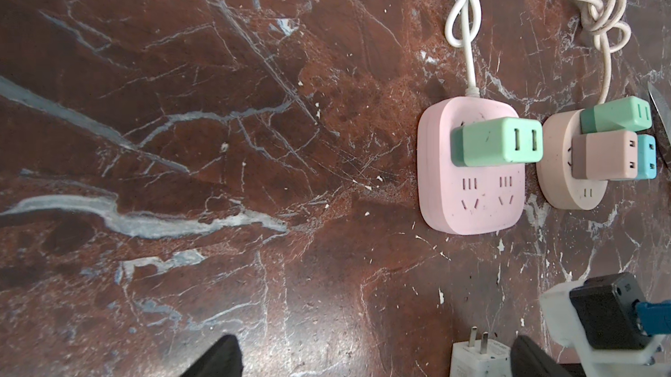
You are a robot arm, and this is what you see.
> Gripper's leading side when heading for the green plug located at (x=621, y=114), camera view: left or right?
right
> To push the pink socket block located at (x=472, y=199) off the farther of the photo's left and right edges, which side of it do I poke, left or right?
right
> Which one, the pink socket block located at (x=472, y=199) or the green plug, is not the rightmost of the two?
the pink socket block
